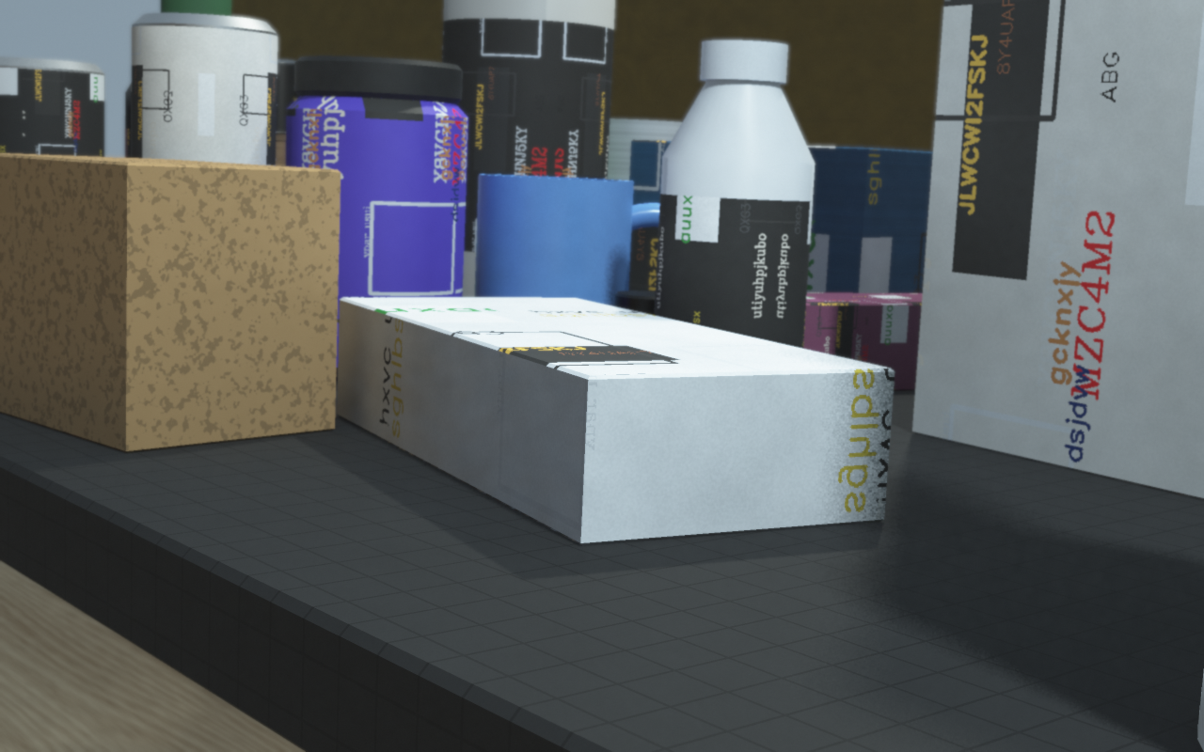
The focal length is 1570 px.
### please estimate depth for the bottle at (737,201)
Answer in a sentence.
Its depth is about 20.7 in.

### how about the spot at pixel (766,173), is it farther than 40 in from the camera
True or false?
False

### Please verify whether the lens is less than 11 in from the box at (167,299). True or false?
False

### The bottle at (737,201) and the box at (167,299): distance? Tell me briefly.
About 7.5 in.

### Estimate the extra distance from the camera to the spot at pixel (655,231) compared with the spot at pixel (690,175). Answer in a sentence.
My estimate is 12.9 in.

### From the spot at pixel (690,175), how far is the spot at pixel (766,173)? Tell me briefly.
Somewhere around 1.0 in.

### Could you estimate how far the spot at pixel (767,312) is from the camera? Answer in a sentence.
It's roughly 20.9 in from the lens.

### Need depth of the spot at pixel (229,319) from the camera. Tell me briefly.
Maybe 18.2 in.

